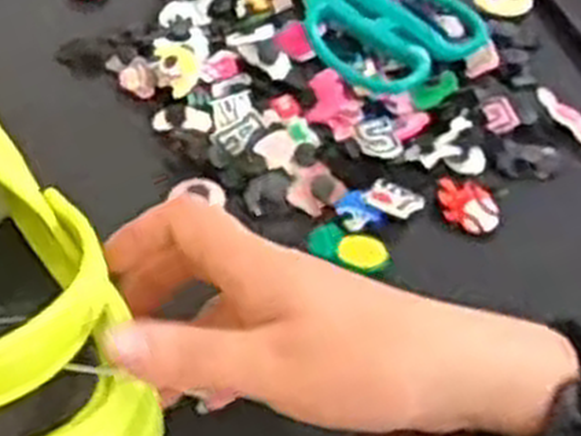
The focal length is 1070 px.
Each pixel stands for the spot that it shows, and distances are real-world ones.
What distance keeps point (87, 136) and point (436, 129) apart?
0.581ft

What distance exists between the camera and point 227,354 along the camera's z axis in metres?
0.352

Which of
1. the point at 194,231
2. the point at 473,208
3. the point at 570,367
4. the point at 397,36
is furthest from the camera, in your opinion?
the point at 397,36

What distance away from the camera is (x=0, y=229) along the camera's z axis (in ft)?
1.411

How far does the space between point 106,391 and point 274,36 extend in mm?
249

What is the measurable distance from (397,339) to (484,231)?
6.12 inches

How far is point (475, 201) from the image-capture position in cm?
49.5

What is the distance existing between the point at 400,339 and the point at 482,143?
0.640 feet

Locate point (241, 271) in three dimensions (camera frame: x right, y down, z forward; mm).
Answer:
(-17, 18, 370)

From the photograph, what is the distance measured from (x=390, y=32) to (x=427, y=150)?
2.77 inches

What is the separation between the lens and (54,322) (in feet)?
1.199

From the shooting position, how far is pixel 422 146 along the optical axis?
1.700 ft

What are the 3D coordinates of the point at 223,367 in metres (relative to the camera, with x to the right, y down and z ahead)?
(-0.022, 0.048, 0.352)

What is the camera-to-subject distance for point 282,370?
0.351m

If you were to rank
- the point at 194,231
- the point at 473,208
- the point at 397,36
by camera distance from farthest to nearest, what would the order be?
1. the point at 397,36
2. the point at 473,208
3. the point at 194,231

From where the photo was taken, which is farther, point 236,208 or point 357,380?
point 236,208

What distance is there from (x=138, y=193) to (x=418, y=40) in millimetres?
159

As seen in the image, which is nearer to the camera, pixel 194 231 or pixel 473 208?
pixel 194 231

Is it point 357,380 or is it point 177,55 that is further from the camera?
point 177,55

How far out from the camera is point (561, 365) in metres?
0.348

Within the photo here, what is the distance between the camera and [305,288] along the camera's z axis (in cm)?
35.9

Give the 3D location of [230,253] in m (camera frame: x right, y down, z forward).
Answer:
(-0.021, 0.012, 0.377)

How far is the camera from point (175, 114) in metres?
0.539
